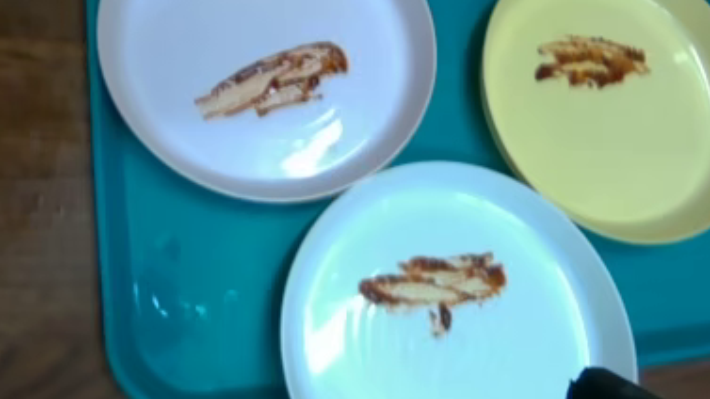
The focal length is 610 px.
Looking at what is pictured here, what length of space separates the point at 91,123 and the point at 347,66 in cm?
14.5

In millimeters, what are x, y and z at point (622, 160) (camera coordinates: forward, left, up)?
(399, -163, 24)

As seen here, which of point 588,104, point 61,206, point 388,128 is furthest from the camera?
point 588,104

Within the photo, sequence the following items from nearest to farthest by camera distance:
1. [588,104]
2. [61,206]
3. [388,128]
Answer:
[61,206] → [388,128] → [588,104]

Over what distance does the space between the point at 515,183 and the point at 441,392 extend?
11.9cm

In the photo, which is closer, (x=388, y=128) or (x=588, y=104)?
(x=388, y=128)

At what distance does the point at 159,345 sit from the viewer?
11.66 inches

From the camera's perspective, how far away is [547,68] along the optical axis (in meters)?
0.393

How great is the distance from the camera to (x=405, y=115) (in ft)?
1.132

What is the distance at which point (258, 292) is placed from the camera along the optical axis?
0.317 metres

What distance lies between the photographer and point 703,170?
415 millimetres

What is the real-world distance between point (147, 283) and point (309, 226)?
90mm

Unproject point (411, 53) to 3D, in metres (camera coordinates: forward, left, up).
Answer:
(0.353, -0.031, 0.083)

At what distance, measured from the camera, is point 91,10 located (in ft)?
1.006

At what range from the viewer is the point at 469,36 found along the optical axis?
385 mm

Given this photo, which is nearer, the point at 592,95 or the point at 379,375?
the point at 379,375

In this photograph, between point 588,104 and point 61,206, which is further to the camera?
point 588,104

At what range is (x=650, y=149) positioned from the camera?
407mm

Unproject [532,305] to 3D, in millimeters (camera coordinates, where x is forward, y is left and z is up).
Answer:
(352, -95, -58)

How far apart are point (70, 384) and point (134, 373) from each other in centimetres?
3.4

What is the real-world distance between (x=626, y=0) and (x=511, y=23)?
9.1 cm

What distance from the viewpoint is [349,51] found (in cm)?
35.3

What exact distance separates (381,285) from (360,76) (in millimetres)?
118
